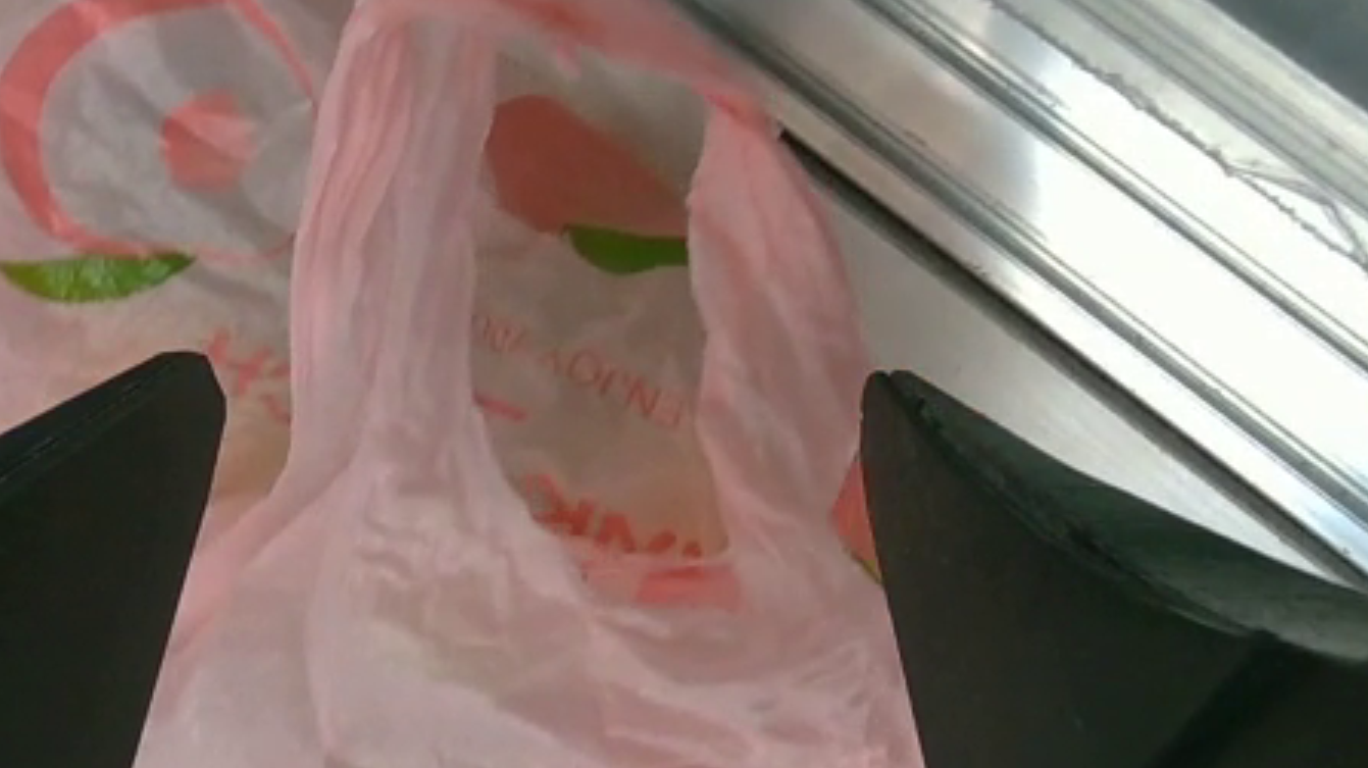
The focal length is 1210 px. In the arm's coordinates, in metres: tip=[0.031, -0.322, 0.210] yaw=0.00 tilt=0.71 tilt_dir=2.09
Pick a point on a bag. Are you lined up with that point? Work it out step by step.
Bag: at (482, 760)
Going straight down, the gripper lands at: (730, 236)
Gap right in the image ≈ -0.036 m
Gap up in the image ≈ -0.102 m
Image right, in the arm's axes = (cos(yaw), sin(yaw)) = (cos(0.00), sin(0.00)) = (1.000, 0.000)
Image up, in the arm's axes = (-sin(yaw), cos(yaw)) = (0.000, 1.000)
Move = gap right × image right + gap up × image up = -0.036 × (1.000, 0.000) + (-0.102) × (0.000, 1.000) = (-0.036, -0.102) m
New position = tip + move = (0.031, -0.322) + (-0.036, -0.102) = (-0.005, -0.424) m
Length of the move = √((-0.036)² + (-0.102)²) = 0.108 m
Lined up (within 0.02 m)? 0.108 ≥ 0.02, so no
